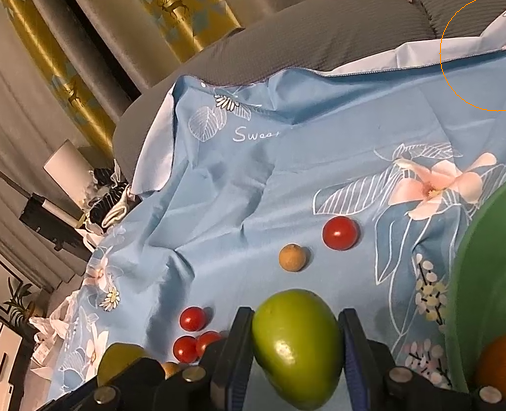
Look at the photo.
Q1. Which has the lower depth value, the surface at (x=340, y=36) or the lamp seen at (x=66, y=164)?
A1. surface at (x=340, y=36)

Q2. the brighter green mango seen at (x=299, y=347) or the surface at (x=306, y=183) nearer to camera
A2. brighter green mango seen at (x=299, y=347)

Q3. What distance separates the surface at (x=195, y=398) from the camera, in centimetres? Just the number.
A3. 6.9

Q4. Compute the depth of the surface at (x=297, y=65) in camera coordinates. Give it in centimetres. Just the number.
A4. 49.3

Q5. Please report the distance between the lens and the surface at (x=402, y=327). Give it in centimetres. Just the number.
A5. 18.2

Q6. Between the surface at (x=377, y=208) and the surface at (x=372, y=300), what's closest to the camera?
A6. surface at (x=372, y=300)

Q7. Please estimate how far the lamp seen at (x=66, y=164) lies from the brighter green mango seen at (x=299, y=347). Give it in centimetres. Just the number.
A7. 128.1

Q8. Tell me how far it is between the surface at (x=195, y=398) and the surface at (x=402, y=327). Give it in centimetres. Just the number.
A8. 16.9

